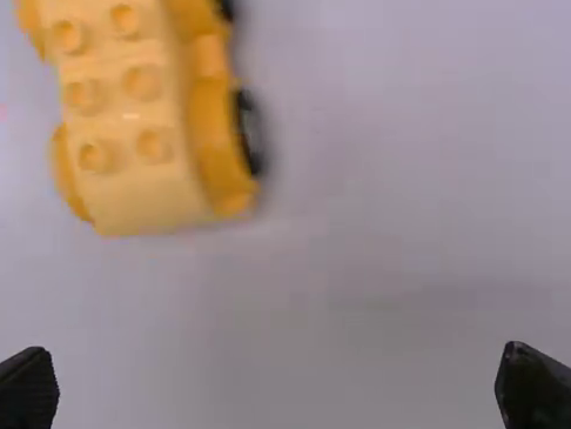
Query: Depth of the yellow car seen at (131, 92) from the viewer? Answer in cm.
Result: 11.5 cm
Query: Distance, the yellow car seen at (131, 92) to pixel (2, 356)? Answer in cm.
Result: 12.6 cm
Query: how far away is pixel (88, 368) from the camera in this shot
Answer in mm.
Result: 170 mm
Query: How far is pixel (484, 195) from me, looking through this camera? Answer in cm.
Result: 14.5 cm
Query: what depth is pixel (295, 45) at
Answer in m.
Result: 0.147 m
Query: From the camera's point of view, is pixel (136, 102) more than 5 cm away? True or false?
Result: true
